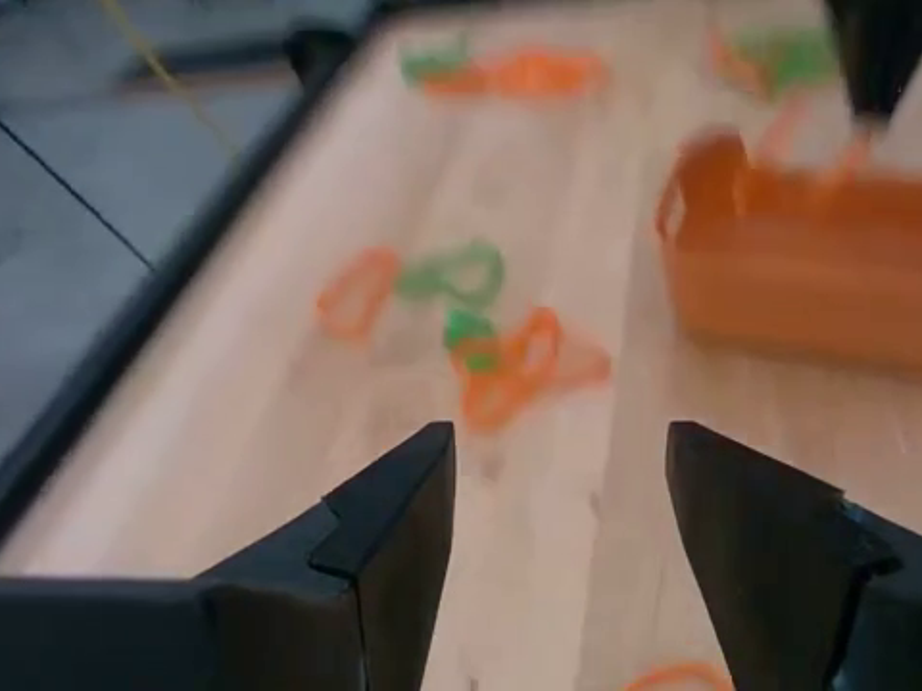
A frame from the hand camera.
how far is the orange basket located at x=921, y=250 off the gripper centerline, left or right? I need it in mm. Around 193 millimetres to the right.
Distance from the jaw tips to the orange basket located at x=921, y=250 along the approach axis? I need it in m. Roughly 0.206 metres.
